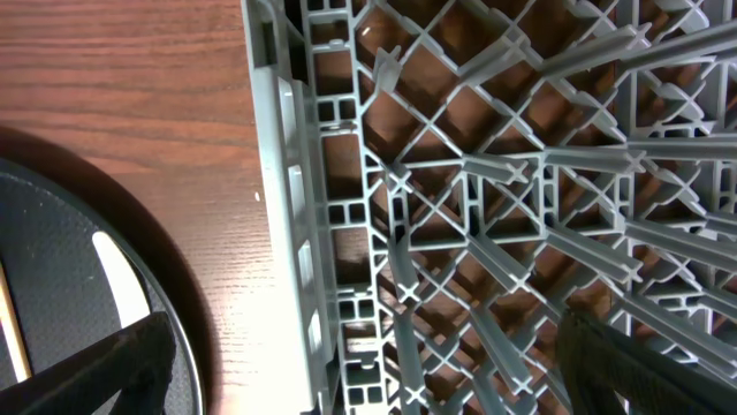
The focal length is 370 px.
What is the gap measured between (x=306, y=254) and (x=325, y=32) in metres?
0.141

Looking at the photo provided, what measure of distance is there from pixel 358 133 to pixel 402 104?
33mm

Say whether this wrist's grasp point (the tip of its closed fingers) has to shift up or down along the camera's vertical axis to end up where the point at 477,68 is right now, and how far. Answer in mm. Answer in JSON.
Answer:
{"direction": "up", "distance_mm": 108}

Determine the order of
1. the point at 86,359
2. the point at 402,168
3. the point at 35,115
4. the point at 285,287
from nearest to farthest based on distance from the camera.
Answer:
1. the point at 86,359
2. the point at 285,287
3. the point at 402,168
4. the point at 35,115

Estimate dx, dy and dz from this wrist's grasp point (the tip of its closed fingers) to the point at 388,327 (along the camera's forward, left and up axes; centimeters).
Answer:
(17.3, -1.7, -5.2)

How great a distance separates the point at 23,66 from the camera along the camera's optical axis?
0.249 metres

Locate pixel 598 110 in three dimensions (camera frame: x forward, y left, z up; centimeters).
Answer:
(23.1, -14.5, 6.0)

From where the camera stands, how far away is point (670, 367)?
0.064m

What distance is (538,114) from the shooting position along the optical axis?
246mm

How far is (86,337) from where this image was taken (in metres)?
0.275

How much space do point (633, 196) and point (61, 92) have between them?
1.290ft

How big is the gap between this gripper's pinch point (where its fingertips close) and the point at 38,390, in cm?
6.3

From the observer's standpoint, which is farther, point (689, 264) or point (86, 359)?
point (689, 264)

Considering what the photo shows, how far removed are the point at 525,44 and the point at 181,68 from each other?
223 mm

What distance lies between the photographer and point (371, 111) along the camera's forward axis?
24.7 centimetres

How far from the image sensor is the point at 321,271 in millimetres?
212

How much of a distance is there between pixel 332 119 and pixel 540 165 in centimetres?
13.7

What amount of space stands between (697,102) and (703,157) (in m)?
0.081

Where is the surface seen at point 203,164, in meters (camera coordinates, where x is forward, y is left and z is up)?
(0.259, 0.112, 0.029)

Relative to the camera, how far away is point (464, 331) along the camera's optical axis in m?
0.258

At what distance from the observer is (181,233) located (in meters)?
0.267

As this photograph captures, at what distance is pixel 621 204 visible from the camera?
0.244 m

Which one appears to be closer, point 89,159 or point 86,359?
point 86,359

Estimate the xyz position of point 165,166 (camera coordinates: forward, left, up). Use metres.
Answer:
(0.259, 0.139, 0.027)

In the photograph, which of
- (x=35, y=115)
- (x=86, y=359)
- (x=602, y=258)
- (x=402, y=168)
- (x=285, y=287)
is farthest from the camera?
(x=35, y=115)

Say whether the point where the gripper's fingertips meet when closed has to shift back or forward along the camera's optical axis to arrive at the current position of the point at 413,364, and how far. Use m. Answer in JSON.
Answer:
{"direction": "forward", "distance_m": 0.105}

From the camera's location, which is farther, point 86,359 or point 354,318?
point 354,318
